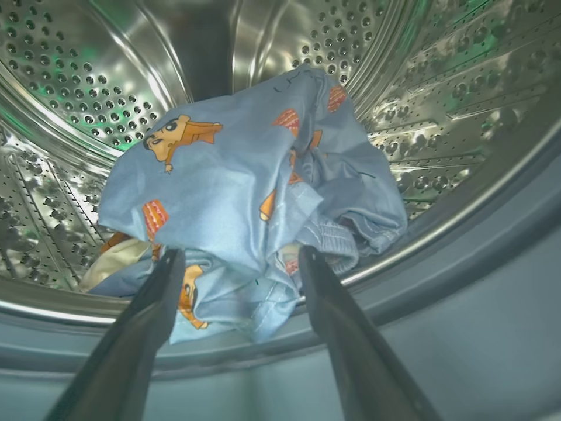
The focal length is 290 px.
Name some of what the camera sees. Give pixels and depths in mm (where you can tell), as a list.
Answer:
- clothes (239,193)
- steel drum (52,88)
- grey-blue gasket (489,292): 135 mm

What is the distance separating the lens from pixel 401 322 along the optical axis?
15.2cm

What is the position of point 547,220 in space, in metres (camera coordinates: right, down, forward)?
(0.115, 0.004, 0.132)

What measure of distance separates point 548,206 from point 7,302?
255 mm

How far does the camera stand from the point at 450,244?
0.161 metres

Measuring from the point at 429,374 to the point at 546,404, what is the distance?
3.9 cm

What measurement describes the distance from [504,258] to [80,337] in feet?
0.680

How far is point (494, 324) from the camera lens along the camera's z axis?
12.6 centimetres

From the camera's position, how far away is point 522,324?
0.389 ft

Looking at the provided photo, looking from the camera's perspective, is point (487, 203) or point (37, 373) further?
point (487, 203)

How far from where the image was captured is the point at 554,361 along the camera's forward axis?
0.343ft

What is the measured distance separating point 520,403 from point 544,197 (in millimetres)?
86

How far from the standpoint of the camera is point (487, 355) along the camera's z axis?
12.0 cm

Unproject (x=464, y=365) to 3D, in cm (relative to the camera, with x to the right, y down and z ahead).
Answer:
(7.4, 6.3, 12.3)

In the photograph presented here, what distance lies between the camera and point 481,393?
4.51 inches

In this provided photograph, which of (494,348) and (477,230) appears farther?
(477,230)

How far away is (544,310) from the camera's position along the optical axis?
0.382 ft
